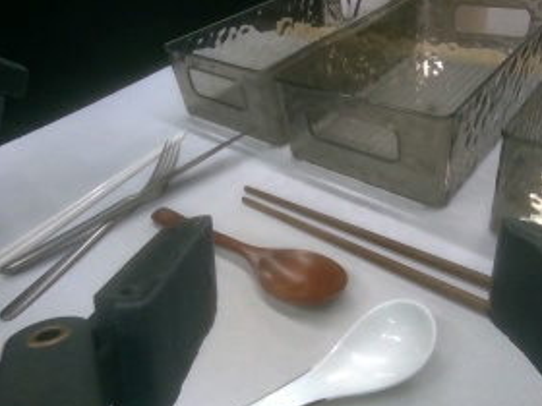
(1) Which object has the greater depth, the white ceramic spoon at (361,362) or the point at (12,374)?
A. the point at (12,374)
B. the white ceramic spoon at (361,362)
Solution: B.
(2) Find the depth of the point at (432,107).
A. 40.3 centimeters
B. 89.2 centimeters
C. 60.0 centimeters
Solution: A.
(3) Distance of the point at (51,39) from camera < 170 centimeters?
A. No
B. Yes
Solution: B.
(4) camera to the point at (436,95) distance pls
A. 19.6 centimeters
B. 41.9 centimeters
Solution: B.
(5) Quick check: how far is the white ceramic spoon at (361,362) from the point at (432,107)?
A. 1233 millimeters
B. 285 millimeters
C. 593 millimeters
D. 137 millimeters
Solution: B.
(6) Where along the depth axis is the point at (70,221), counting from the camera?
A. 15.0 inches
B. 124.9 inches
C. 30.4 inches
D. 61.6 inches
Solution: A.
